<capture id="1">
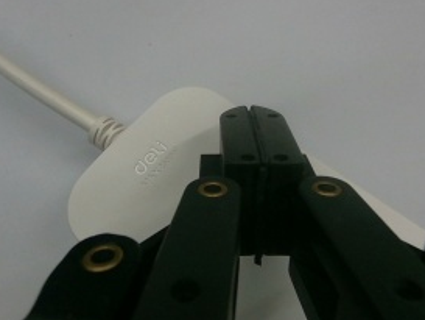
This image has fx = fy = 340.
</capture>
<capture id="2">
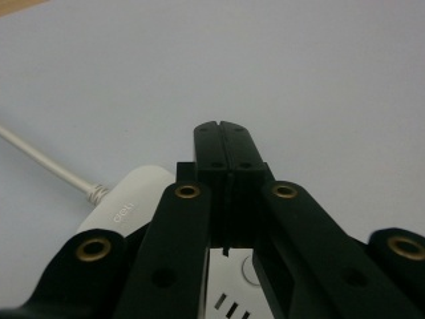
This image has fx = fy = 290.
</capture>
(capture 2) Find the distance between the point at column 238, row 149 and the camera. The point at column 238, row 149 sits about 97 mm away.
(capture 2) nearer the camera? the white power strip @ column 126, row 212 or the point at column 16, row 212 The white power strip @ column 126, row 212 is closer.
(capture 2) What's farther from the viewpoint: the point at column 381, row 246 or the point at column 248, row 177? That would be the point at column 248, row 177.
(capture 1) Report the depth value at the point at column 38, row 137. It's about 157 mm away.
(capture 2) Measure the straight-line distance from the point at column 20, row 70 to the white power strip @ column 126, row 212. Straight line: 206 mm.
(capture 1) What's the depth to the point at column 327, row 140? It's 151 mm away.
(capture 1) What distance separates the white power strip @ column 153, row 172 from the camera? Around 111 mm.
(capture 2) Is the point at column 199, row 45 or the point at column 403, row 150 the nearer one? The point at column 403, row 150 is in front.
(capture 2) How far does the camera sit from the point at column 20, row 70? About 263 mm.
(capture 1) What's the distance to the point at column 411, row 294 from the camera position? 52 mm.
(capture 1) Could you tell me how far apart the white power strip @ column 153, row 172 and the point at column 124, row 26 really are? Somewhere around 110 mm.
